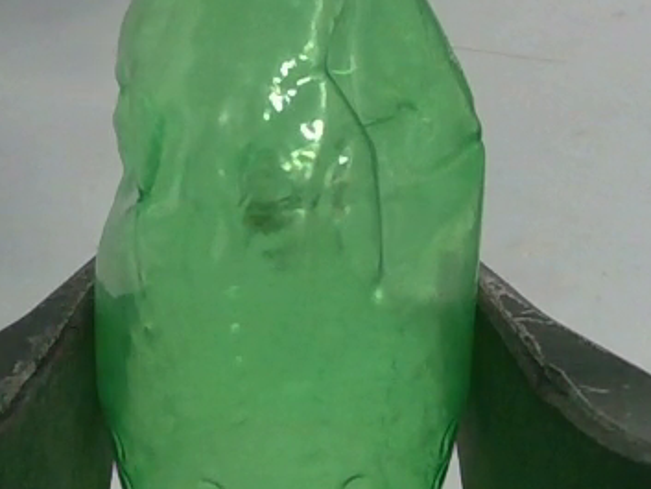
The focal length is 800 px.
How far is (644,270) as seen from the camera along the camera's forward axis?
1.161 feet

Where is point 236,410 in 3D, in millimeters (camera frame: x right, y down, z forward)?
(-11, 20, 97)

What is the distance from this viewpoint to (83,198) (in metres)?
0.46

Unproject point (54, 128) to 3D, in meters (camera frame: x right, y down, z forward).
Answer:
(-0.166, -0.071, 0.475)

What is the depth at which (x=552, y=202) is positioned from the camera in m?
0.37

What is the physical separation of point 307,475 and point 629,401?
0.04m

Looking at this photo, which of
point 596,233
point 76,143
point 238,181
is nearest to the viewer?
point 238,181

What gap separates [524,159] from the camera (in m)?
0.38

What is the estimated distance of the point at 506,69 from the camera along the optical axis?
396mm

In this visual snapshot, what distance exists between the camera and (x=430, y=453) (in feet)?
0.35

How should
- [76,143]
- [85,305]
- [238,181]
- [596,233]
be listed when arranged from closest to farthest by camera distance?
1. [238,181]
2. [85,305]
3. [596,233]
4. [76,143]

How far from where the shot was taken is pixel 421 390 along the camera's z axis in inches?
4.02

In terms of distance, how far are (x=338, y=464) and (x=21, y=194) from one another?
41.8 centimetres

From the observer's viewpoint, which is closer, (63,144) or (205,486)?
(205,486)

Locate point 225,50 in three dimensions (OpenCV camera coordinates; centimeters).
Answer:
(-1.2, -2.3, 9.3)

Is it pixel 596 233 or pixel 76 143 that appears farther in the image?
pixel 76 143

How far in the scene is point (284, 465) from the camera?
0.10 m

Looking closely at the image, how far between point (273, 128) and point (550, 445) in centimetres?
4.5

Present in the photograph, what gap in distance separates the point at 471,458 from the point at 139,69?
0.244 feet

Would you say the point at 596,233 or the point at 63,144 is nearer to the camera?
the point at 596,233

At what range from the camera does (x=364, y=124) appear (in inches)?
3.76

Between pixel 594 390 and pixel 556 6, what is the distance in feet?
1.16

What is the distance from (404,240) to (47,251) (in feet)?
1.29
